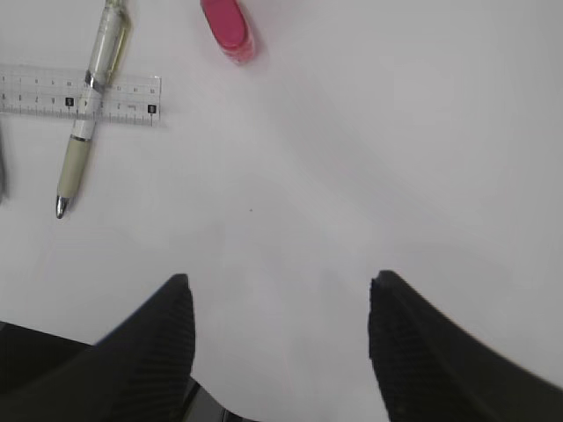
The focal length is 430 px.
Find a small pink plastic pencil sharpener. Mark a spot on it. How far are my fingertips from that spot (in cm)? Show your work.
Where the fingertips would meet: pixel (279, 285), depth ≈ 12.1 cm
Small pink plastic pencil sharpener: pixel (231, 30), depth ≈ 22.9 cm
Forward = object depth - fingertip depth = 22.9 - 12.1 = 10.8 cm
Right of the fingertips ≈ -2.6 cm
Down from the fingertips ≈ -11.2 cm
Straight-line distance = √(forward² + right² + down²) = √(10.8² + (-2.6)² + (-11.2)²) = 15.8 cm
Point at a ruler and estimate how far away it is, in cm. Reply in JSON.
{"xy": [33, 91], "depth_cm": 26.2}
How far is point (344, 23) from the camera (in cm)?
26.1
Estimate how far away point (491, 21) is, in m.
0.259
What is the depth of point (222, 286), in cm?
29.1
